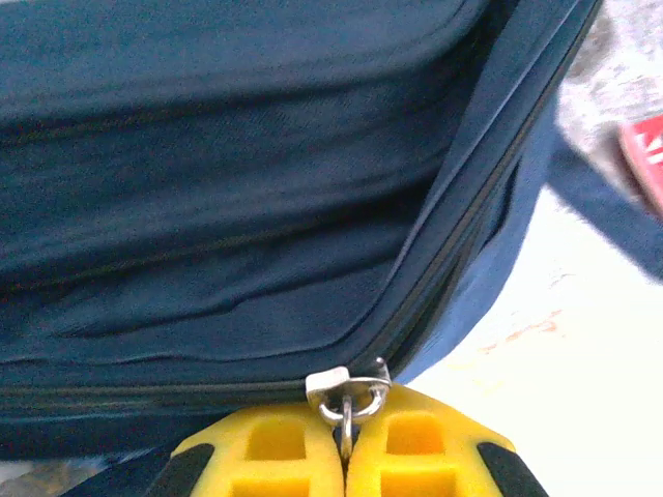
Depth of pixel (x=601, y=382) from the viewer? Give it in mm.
Somewhere near 194mm.
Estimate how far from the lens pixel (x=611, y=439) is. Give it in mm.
Looks like 185mm.
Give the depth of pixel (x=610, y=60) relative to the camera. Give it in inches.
About 11.0in from the camera.
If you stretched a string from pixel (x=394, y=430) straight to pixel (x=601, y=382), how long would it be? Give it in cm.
Approximately 17.4cm.
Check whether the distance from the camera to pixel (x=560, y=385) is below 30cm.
yes
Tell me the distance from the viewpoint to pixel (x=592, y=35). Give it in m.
Somewhere near 0.284m.
